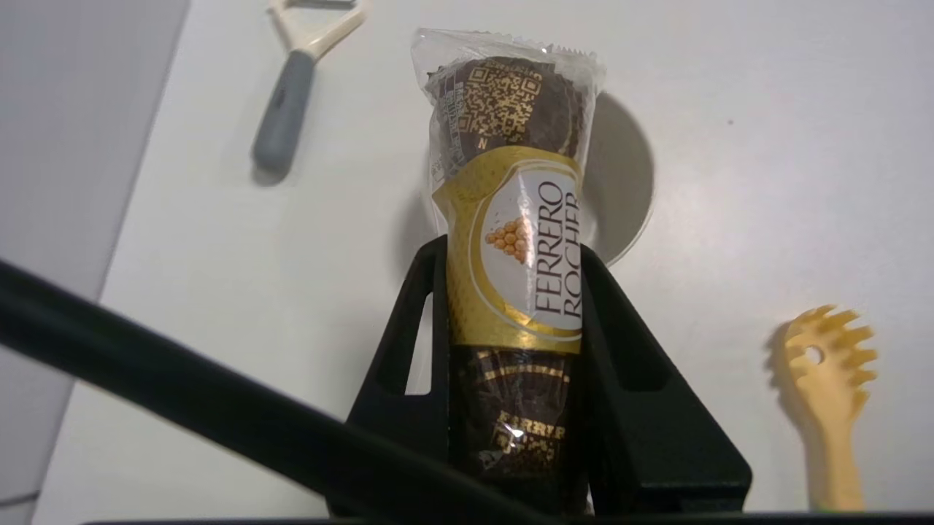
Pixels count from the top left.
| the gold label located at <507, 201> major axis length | 1.6 inches |
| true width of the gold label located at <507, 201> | 1.0 inches |
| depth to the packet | 3.9 inches |
